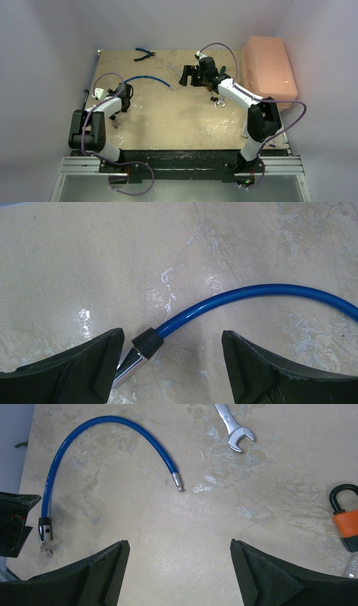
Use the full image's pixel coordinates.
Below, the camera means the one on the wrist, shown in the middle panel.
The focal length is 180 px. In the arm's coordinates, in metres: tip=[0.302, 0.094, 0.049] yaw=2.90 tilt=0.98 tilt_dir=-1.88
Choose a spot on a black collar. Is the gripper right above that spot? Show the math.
Black collar: pixel (147, 342)
Spot straight below the gripper: (170, 333)
Gap right in the image ≈ -0.021 m
Gap up in the image ≈ -0.008 m
Image right, in the arm's axes = (cos(yaw), sin(yaw)) = (cos(2.90), sin(2.90)) = (-0.971, 0.239)
Image up, in the arm's axes = (-sin(yaw), cos(yaw)) = (-0.239, -0.971)
Move = gap right * image right + gap up * image up = -0.021 * (-0.971, 0.239) + (-0.008) * (-0.239, -0.971) = (0.022, 0.003) m
New position = tip + move = (0.302, 0.094) + (0.022, 0.003) = (0.324, 0.097) m
Length of the move = sqrt(0.022^2 + 0.003^2) = 0.022 m
Lined up (within 0.02 m)? 0.022 >= 0.02, so no
